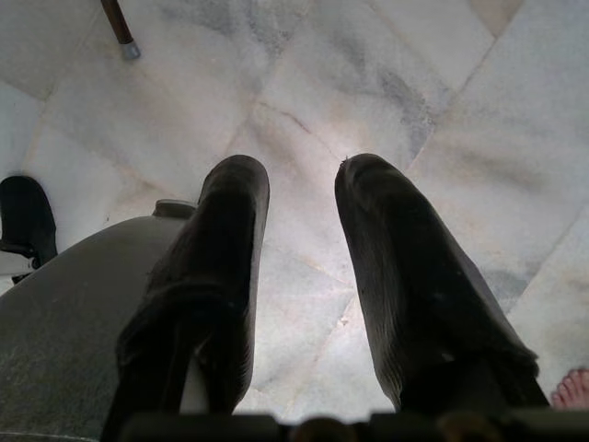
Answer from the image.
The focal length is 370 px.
From the camera, how far is pixel (357,396) (millimetres)?
Answer:
696 millimeters.
What's the distance from my viewpoint to pixel (560,258) (millimetres)?
Answer:
711 millimeters.
How far off is pixel (329,373) from whoever took this picture (millimetres)?
Answer:
686 millimeters.
